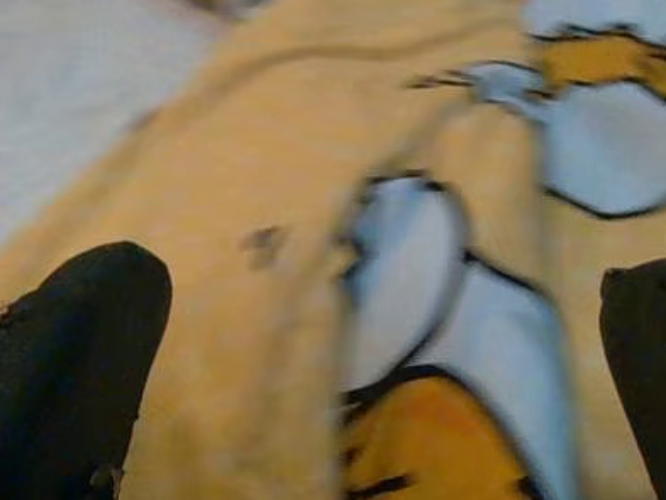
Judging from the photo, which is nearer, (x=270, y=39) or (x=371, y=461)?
(x=371, y=461)

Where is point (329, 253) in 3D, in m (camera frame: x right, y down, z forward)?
(-0.001, 0.002, 0.322)

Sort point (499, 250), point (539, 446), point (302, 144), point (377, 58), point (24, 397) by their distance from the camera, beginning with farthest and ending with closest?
1. point (377, 58)
2. point (302, 144)
3. point (499, 250)
4. point (539, 446)
5. point (24, 397)

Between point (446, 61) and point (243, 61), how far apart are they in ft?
0.43

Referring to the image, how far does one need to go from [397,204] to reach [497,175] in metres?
0.05

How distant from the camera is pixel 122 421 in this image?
3.27 inches

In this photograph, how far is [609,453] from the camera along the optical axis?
280mm

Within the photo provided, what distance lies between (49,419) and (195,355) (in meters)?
0.26

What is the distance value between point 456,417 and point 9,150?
0.42 m

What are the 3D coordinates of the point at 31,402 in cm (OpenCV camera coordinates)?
(-2.7, 1.4, 6.4)

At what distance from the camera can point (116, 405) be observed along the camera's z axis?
8.1 cm

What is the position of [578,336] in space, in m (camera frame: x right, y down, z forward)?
(0.107, 0.038, 0.301)

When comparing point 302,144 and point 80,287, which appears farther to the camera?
point 302,144

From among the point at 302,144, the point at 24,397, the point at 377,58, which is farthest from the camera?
the point at 377,58

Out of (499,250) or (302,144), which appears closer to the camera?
(499,250)

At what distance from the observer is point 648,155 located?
0.37 m

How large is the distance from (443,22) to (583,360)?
0.26 metres

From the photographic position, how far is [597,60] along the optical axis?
441 millimetres

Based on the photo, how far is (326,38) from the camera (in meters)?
0.45

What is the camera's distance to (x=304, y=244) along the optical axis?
1.071 feet

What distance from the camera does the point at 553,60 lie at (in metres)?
0.45

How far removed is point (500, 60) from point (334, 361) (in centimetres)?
22.1

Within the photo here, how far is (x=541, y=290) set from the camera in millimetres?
299
